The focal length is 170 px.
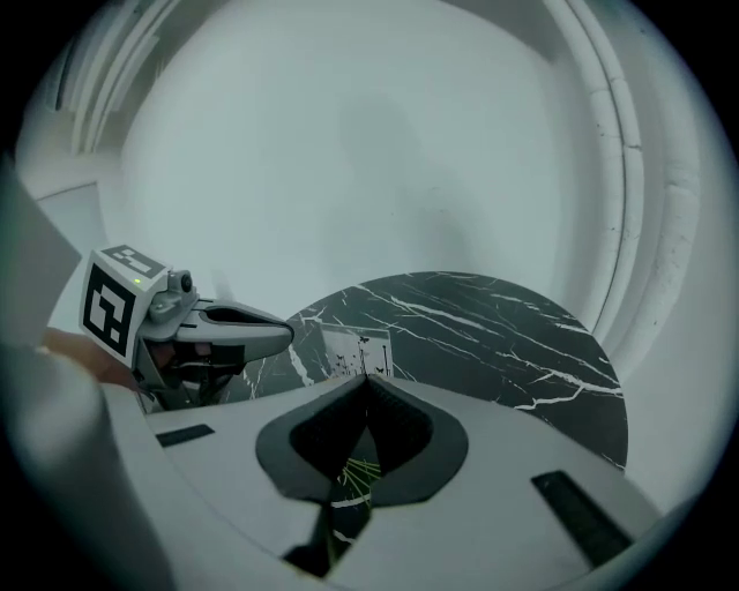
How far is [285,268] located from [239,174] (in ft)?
1.580

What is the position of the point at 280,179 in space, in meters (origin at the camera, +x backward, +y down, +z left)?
(-0.567, -0.446, 0.353)

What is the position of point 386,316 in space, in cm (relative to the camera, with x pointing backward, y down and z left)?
(-44.0, 6.0, -4.1)

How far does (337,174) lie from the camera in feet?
1.761

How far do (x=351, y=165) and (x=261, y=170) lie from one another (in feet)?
1.269

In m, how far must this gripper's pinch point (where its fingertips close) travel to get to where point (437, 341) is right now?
0.260

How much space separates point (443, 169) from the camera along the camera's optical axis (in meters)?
0.469

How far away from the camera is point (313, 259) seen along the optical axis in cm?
69.9

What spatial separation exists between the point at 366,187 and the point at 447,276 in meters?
0.409

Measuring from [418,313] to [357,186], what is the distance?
1.533 feet

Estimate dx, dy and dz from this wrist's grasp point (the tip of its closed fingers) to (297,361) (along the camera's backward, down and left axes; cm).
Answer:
(-25.3, 10.1, 15.6)

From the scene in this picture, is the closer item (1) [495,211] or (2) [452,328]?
(2) [452,328]

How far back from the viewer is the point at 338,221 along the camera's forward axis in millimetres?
612

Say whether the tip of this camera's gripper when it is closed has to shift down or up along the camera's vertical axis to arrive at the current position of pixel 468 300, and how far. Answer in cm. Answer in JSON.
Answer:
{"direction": "up", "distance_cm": 3.4}

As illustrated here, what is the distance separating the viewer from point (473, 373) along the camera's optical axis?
0.781 feet

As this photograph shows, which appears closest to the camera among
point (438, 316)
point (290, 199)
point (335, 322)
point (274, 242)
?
point (438, 316)

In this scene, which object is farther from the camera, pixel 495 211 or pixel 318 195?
pixel 318 195

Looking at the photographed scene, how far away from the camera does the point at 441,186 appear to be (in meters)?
0.497

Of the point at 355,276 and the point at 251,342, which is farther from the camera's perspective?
the point at 355,276

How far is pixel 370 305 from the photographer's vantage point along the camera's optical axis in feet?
1.681

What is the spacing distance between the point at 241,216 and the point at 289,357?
0.708 m

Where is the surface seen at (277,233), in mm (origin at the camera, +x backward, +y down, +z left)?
(-676, -255, 396)

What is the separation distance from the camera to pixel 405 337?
35.5cm

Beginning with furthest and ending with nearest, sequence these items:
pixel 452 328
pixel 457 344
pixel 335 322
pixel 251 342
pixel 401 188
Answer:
pixel 401 188 > pixel 335 322 > pixel 452 328 > pixel 457 344 > pixel 251 342

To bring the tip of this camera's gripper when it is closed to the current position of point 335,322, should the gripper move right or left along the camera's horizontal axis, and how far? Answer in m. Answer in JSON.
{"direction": "left", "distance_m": 0.089}

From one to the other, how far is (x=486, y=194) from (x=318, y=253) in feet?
2.157

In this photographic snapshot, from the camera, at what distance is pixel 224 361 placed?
103 mm
